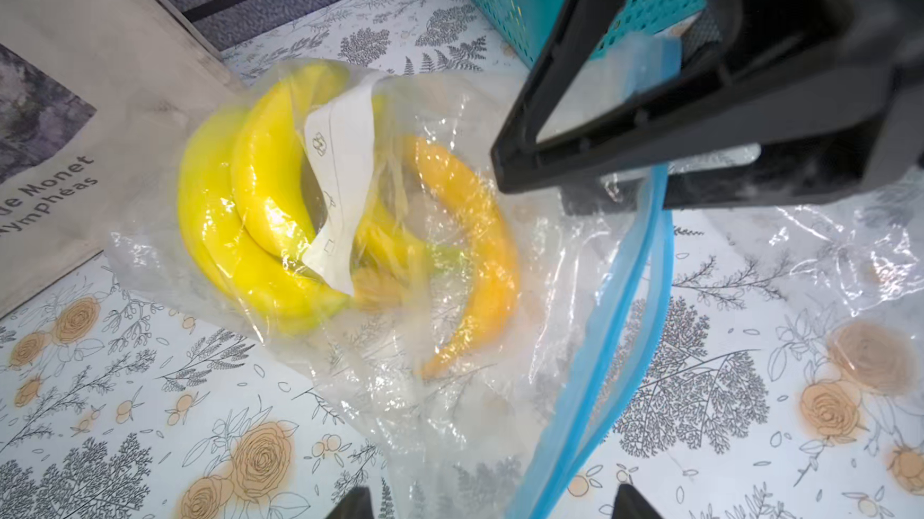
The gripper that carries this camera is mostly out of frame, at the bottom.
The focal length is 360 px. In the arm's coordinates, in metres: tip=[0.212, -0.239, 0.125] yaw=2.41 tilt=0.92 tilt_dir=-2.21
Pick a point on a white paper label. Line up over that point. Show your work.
White paper label: pixel (341, 124)
Going straight down, the gripper lands at: (511, 490)
Offset right in the image ≈ -0.073 m
Offset up in the image ≈ 0.153 m
Image right, in the arm's axes = (cos(yaw), sin(yaw)) = (cos(2.41), sin(2.41)) = (-0.744, 0.668)
Image up, in the arm's axes = (-sin(yaw), cos(yaw)) = (-0.668, -0.744)
Move = offset right × image right + offset up × image up = -0.073 × (-0.744, 0.668) + 0.153 × (-0.668, -0.744) = (-0.048, -0.163) m
Target = tip + move = (0.212, -0.239) + (-0.048, -0.163) = (0.164, -0.402) m
Length of the move = √((-0.048)² + (-0.163)²) = 0.170 m
Lined up before the move (within 0.02 m)? 0.170 ≥ 0.02, so no
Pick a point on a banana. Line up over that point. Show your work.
Banana: pixel (291, 301)
Going straight down, the gripper lands at: (511, 490)
Offset right in the image ≈ -0.119 m
Offset up in the image ≈ 0.091 m
Image right, in the arm's axes = (cos(yaw), sin(yaw)) = (cos(2.41), sin(2.41)) = (-0.744, 0.668)
Image up, in the arm's axes = (-sin(yaw), cos(yaw)) = (-0.668, -0.744)
Move = offset right × image right + offset up × image up = -0.119 × (-0.744, 0.668) + 0.091 × (-0.668, -0.744) = (0.028, -0.147) m
Target = tip + move = (0.212, -0.239) + (0.028, -0.147) = (0.240, -0.386) m
Length of the move = √(0.028² + (-0.147)²) = 0.150 m
Lined up before the move (within 0.02 m)? 0.150 ≥ 0.02, so no
